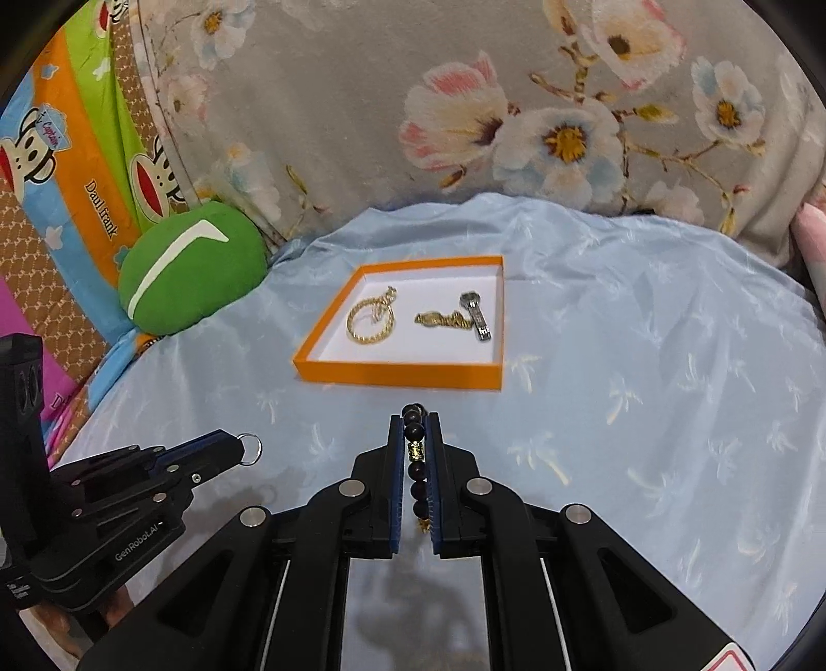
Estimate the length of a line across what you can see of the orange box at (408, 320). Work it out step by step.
Real span ≈ 21.5 cm
Opposite edges: (319, 318), (504, 323)
Span in the image = √((504 − 319)² + (323 − 318)²) = 185 px
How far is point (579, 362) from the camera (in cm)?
27.5
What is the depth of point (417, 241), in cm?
49.8
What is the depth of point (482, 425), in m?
0.25
